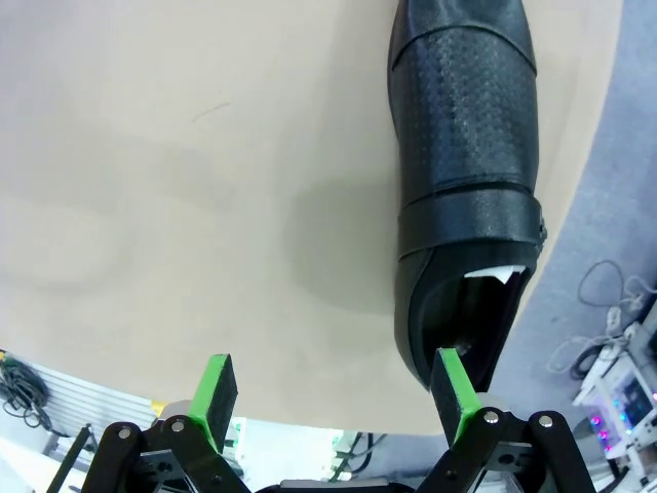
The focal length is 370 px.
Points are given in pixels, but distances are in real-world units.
The distance separating the point at 93,68 and the point at 570,134 is roughly 12.7 in.
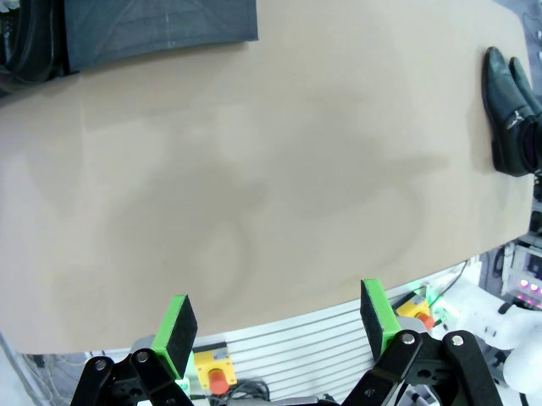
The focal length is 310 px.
The distance separating the point at 487,325 and the point at 217,42 is roughly 30.7 in.
